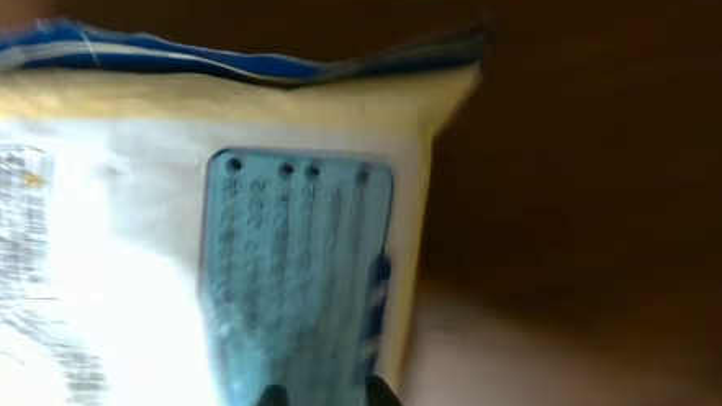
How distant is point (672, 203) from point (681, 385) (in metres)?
0.038

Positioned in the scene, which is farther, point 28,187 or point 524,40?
point 524,40

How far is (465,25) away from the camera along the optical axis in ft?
0.405

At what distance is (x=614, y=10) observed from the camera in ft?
0.384

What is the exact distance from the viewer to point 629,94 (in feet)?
0.383

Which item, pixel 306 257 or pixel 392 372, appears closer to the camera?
pixel 306 257

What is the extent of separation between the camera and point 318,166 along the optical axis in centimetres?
9.9

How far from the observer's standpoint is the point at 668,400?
117 mm

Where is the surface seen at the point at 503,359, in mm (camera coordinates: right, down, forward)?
(32, 36, 124)

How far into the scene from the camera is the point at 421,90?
0.119 meters

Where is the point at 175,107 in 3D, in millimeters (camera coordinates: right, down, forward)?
(-34, -18, 96)

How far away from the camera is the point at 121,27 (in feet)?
0.473

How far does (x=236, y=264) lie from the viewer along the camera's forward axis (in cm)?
9.8

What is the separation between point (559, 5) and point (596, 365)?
7.8 cm

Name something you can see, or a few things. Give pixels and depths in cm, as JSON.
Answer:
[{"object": "bag", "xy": [100, 251], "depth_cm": 10.2}]

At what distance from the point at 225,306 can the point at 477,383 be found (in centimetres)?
6.3
